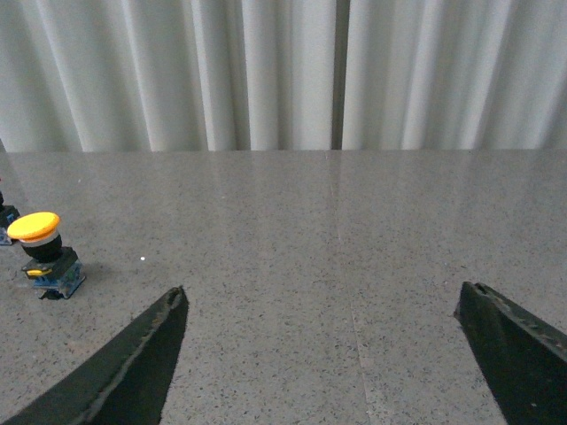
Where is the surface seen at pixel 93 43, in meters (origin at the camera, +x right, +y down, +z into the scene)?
(-0.342, -0.311, 0.628)

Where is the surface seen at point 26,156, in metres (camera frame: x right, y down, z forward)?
(-0.495, -0.116, 0.671)

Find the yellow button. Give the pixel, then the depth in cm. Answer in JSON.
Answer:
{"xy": [43, 251], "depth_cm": 30.7}

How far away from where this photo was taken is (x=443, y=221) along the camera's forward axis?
0.448 meters

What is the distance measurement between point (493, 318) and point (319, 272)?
0.281 m

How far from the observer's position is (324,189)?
1.753 feet

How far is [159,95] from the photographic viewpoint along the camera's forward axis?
0.655 m

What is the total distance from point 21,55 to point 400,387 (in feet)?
2.642

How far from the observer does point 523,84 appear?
2.099ft

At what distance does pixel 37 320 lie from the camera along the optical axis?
0.309 metres

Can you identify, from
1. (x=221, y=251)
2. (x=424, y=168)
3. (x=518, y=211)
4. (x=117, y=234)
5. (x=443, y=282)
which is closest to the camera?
(x=443, y=282)

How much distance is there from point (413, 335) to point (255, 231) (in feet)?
0.708

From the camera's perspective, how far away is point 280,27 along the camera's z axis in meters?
0.604

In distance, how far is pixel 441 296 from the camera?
330 mm

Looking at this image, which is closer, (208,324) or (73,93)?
(208,324)

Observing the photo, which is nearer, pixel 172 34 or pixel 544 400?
pixel 544 400

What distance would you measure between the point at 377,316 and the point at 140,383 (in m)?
0.268

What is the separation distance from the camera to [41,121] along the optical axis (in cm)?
70.2
